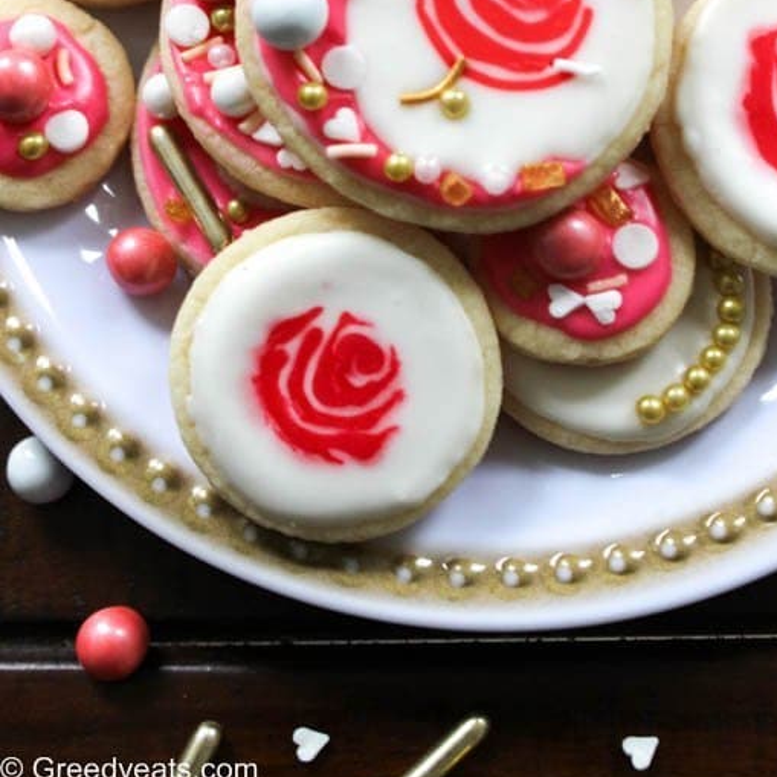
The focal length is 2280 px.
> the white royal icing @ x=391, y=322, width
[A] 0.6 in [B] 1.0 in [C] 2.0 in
[C] 2.0 in
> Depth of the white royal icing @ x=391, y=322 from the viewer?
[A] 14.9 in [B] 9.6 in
[A] 14.9 in
